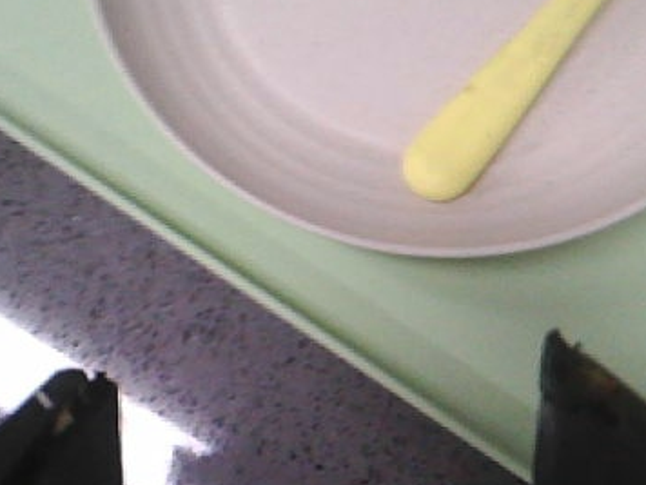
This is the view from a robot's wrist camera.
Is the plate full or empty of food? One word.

Empty

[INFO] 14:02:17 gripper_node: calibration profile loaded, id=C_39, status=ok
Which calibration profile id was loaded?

C_39

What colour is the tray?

Pale green

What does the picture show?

A pale pinkish plate with a yellow utensil on it sits on a light green tray, on a dark speckled surface, with dark gripper fingers at the bottom edge.

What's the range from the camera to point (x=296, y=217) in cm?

25.1

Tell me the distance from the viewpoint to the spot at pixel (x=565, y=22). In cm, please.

28.3

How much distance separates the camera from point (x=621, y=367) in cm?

27.4

